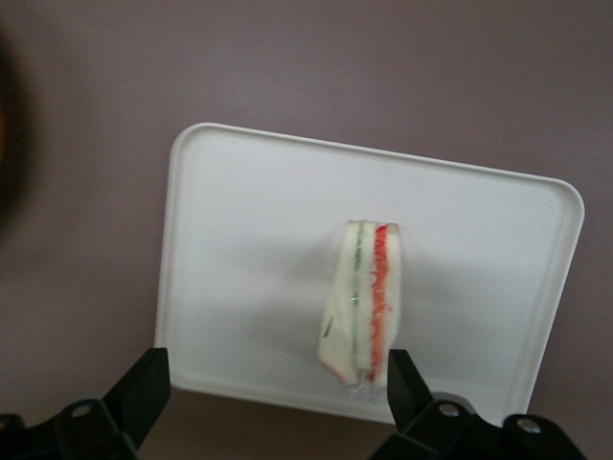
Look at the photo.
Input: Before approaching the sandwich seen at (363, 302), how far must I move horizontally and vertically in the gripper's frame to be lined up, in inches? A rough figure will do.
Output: right by 2 inches; down by 1 inch
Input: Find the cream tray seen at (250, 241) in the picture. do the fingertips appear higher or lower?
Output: lower
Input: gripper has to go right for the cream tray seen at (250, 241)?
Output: nope
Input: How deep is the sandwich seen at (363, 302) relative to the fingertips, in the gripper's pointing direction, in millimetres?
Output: around 130 millimetres
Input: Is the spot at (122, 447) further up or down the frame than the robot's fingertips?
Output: down
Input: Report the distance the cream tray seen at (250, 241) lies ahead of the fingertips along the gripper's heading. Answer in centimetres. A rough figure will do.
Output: around 20 centimetres
